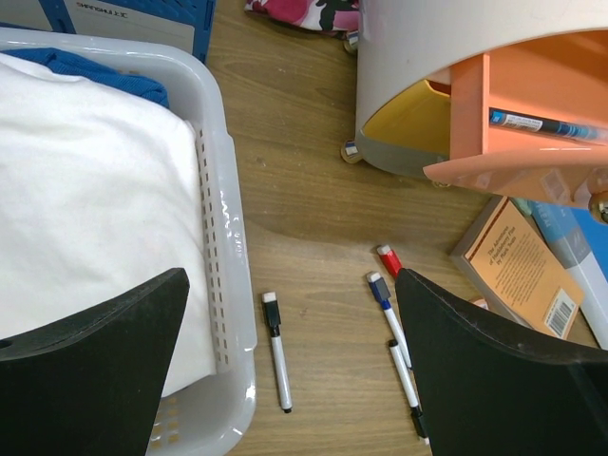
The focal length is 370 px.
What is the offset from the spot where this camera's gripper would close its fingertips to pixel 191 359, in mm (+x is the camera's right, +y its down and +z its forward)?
(-67, 62, 86)

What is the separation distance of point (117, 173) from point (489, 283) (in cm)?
38.6

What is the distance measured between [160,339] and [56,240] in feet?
0.404

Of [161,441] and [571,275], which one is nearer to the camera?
[161,441]

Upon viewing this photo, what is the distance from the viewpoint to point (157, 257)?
0.750ft

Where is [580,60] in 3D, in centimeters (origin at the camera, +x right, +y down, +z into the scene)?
(20.0, -12.5, 26.8)

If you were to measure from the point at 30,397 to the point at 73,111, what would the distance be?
0.190 m

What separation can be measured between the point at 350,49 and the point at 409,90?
0.203m

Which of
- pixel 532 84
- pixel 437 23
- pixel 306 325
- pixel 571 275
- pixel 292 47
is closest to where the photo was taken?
pixel 437 23

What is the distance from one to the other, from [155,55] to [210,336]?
0.187 metres

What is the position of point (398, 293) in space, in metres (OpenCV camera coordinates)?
(0.037, 0.024, 0.149)

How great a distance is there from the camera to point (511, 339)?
79 mm

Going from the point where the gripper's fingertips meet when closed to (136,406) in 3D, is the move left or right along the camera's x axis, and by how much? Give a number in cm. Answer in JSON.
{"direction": "left", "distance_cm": 4.3}

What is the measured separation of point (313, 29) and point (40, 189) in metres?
0.304

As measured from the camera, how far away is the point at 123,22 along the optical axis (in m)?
0.274

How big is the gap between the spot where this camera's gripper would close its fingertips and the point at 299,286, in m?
0.218

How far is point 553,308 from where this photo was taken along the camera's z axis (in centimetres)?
44.6

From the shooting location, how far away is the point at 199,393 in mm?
252

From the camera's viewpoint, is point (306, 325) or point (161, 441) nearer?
point (161, 441)

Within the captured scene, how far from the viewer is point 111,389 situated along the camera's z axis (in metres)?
0.093

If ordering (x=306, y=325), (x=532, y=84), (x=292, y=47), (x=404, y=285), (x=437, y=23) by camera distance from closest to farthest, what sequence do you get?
(x=404, y=285)
(x=437, y=23)
(x=532, y=84)
(x=306, y=325)
(x=292, y=47)

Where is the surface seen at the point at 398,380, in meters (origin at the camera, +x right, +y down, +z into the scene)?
(0.097, 0.156, 0.390)

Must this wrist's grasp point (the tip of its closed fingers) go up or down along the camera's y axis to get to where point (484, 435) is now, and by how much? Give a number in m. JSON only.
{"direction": "down", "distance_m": 0.024}

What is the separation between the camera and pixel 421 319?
119 millimetres

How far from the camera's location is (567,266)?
48.0 centimetres

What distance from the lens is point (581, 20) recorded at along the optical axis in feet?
0.586

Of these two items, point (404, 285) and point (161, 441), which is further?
point (161, 441)
